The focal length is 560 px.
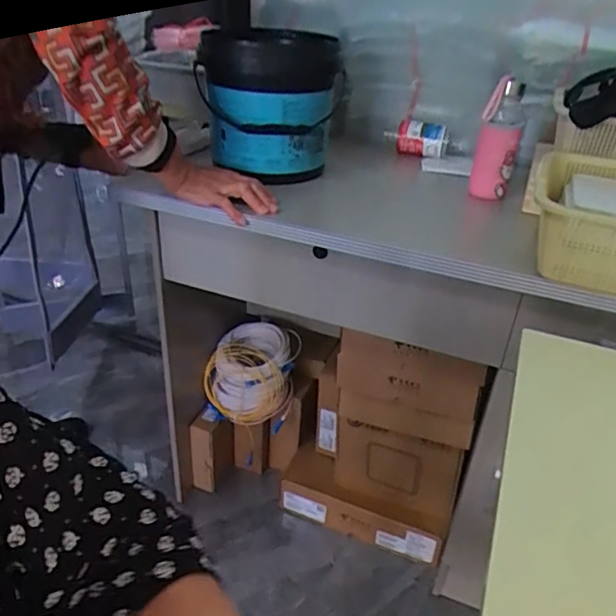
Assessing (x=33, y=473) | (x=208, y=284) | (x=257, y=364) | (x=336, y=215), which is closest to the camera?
(x=33, y=473)

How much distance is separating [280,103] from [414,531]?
34.80 inches

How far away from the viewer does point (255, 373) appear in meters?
1.190

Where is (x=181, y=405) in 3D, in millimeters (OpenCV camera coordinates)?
(-281, 217, 1237)

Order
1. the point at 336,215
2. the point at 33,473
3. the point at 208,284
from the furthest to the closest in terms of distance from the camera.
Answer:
the point at 336,215 > the point at 208,284 > the point at 33,473

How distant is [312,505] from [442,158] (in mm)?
802

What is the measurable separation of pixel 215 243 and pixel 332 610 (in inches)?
30.37

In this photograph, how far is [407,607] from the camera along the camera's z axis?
3.634ft

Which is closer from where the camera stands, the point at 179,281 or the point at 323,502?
the point at 179,281

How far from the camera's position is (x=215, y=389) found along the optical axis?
121.9cm

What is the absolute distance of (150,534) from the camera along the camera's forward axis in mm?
302

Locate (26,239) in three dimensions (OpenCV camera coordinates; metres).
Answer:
(-0.974, -0.238, 1.923)

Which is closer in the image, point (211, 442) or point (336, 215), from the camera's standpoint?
point (336, 215)

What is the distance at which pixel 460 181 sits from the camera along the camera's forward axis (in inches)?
42.19

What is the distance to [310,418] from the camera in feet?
4.295

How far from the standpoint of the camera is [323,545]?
121.2cm

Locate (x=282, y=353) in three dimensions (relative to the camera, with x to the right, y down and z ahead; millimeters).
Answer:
(-56, 100, 1219)

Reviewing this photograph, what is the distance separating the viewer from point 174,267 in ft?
3.196

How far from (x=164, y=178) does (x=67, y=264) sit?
4.125 feet

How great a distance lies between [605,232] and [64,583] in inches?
24.03

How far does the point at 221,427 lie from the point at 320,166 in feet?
2.056

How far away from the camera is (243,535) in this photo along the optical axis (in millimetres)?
1238

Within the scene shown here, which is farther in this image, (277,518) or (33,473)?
(277,518)
